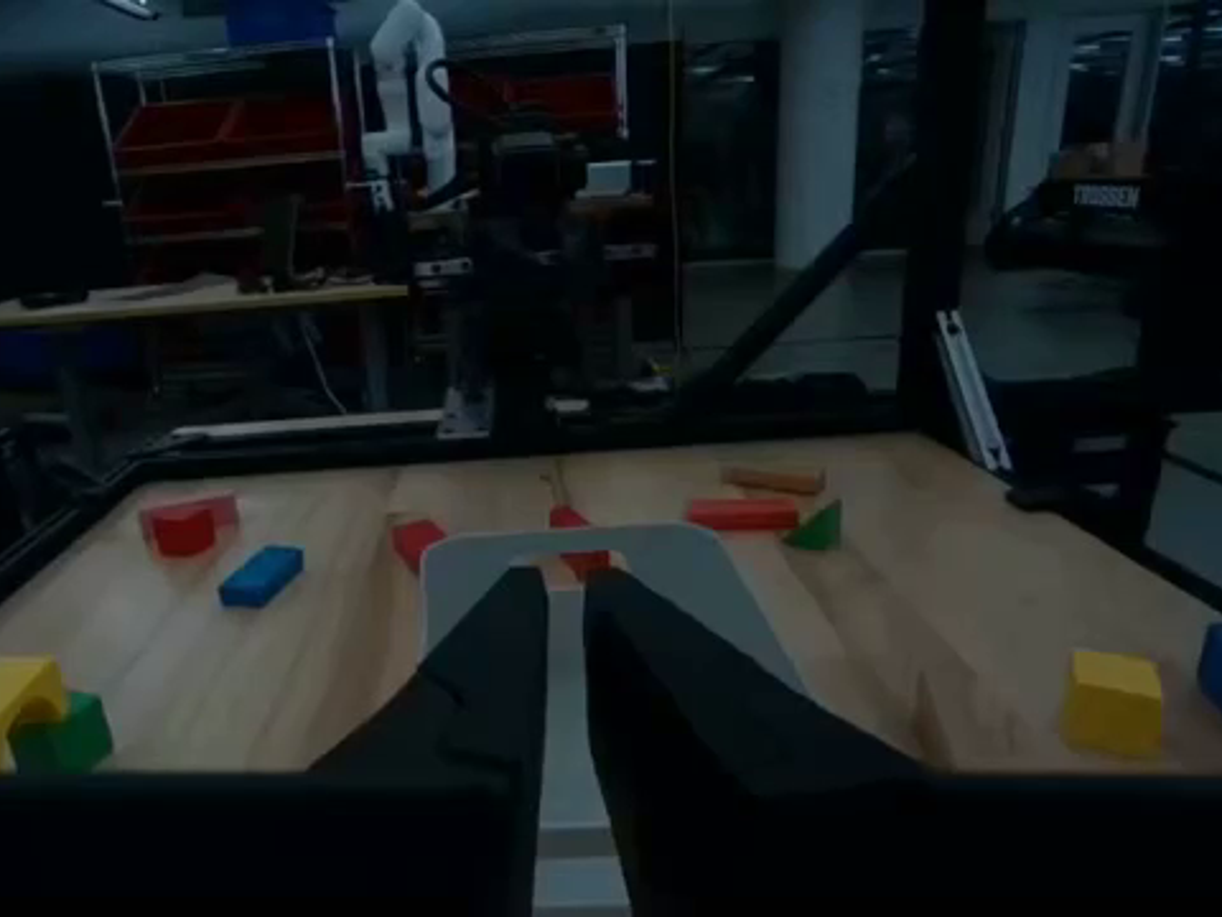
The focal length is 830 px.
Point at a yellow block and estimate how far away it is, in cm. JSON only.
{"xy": [1113, 691], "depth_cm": 33.5}
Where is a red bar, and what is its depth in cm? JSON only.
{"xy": [747, 510], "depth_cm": 58.4}
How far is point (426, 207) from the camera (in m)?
2.621
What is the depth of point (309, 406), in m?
3.521
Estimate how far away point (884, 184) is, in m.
0.702
